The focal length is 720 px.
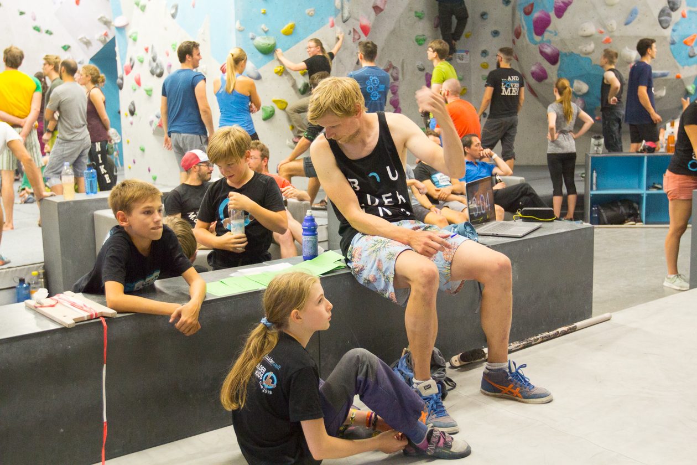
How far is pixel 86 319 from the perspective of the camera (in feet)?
8.18

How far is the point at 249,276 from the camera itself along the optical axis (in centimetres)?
314

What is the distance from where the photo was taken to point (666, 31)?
905 cm

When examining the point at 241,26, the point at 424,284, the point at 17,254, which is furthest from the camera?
the point at 241,26

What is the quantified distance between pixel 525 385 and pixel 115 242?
175cm

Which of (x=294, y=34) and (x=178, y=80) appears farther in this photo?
(x=294, y=34)

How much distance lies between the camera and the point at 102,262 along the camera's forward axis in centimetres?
271

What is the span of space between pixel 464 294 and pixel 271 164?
4.99 m

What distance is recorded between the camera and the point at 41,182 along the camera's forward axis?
5988 mm

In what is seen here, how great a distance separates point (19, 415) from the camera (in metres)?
2.36

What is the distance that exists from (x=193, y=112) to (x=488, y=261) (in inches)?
173

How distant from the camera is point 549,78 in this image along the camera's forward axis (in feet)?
33.0

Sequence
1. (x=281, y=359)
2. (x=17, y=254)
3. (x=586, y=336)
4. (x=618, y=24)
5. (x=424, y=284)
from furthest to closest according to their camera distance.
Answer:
(x=618, y=24)
(x=17, y=254)
(x=586, y=336)
(x=424, y=284)
(x=281, y=359)

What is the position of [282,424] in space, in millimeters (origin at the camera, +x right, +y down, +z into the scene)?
(-207, 600, 2248)

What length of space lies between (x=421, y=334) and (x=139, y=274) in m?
1.13

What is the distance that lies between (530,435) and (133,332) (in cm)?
150

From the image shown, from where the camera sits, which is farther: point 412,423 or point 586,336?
point 586,336

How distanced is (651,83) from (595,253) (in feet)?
8.72

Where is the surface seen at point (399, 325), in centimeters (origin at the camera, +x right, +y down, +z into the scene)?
(24, 44, 341)

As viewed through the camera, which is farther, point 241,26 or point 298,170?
point 241,26

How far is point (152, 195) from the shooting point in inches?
107

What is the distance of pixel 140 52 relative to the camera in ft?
32.1

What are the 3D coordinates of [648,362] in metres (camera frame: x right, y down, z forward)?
(1.41, 0.61, 3.38)
